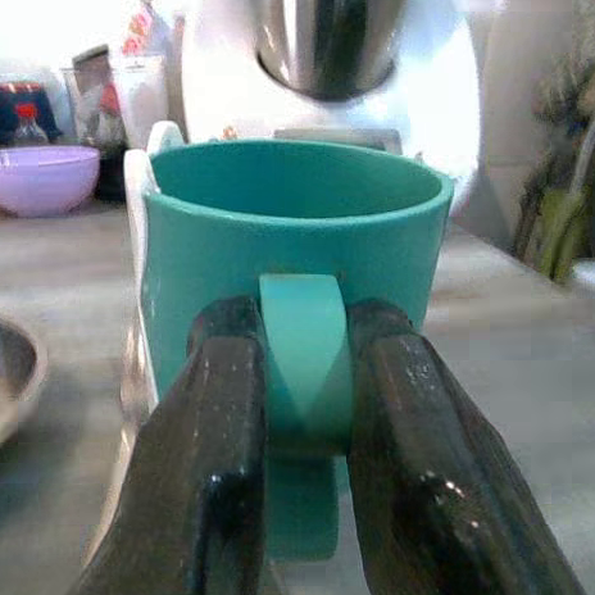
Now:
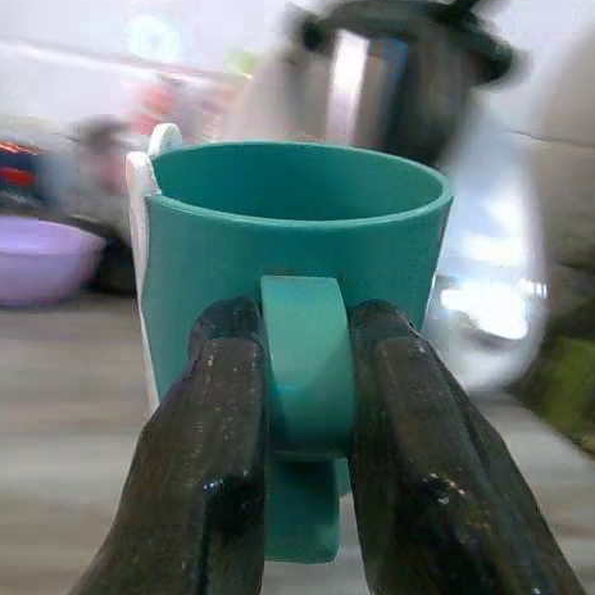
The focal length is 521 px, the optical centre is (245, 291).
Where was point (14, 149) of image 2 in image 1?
[21, 88]
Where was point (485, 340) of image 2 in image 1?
hidden
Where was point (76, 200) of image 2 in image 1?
[76, 123]
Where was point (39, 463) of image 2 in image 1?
[63, 294]
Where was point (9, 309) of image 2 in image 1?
[36, 218]
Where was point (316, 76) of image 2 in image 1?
out of view
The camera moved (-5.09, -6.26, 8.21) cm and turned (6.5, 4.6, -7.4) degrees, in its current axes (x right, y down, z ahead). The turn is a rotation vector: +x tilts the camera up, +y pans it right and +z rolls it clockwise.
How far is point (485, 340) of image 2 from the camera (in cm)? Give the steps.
In image 1: hidden, so can't triangulate
Depth by eye ≈ 38.9 cm
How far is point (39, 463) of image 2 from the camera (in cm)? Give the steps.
In image 1: (63, 294)
Lens distortion: small
Without the rotation = (63, 294) rotated by (-6.5, -4.6, 7.4) degrees = (11, 327)
Disparity in y = 327 - 463 = -136 px
Pixels from centre = 327 - 291 = 36 px
Depth = (focal length × move down - pixels from centre × move ahead) / disparity = (521 × (-6.26) - 36 × 8.21) / (-136) = (-3261.46 - 295.56) / (-136) = -3557.02 / (-136) = 26.2 cm
